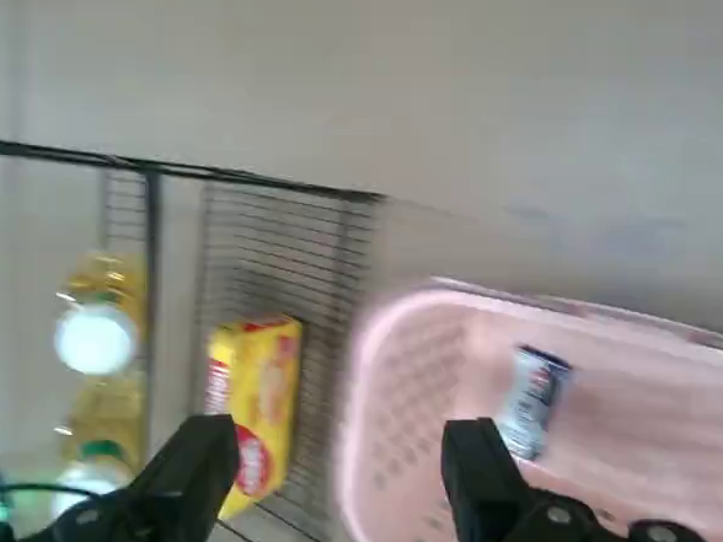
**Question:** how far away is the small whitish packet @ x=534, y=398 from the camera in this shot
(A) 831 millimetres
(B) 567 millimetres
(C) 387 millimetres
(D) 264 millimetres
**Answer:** (C) 387 millimetres

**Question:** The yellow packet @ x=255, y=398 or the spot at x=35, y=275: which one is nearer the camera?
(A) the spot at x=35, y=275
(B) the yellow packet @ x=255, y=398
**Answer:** (B) the yellow packet @ x=255, y=398

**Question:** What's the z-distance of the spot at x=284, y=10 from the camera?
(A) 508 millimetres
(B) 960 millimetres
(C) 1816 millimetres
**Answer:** (A) 508 millimetres

